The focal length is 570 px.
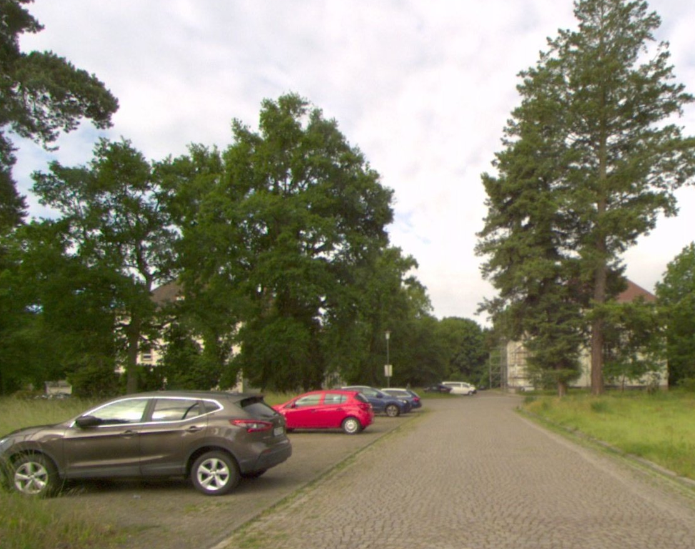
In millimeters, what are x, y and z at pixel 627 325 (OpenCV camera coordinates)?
(18422, 3028, 34773)

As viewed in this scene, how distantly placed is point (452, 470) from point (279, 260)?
39491 millimetres

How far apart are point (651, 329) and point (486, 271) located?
1421 cm

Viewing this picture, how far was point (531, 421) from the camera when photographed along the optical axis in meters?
23.5

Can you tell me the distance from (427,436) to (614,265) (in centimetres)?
2767

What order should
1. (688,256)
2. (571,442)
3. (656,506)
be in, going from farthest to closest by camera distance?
(688,256) → (571,442) → (656,506)

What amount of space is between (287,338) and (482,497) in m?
40.4

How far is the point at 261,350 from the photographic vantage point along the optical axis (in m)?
47.6

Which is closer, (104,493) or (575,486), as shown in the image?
(575,486)

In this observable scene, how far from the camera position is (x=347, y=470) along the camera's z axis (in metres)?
11.7

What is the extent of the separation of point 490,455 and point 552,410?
47.7ft

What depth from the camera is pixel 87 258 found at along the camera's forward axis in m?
38.4

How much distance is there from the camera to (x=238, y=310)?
1718 inches

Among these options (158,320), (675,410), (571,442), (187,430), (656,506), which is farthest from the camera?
(158,320)

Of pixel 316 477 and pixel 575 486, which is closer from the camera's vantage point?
pixel 575 486

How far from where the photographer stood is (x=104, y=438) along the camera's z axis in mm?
9211

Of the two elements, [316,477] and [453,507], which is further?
[316,477]

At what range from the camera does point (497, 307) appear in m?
45.1

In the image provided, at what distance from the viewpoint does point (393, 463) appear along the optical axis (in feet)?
38.8

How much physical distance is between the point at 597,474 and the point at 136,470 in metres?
7.68

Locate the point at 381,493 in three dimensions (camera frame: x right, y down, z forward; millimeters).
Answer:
(499, 3388, 8609)

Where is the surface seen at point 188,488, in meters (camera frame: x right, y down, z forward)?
(-2.33, 3.21, 8.86)

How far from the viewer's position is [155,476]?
8978mm
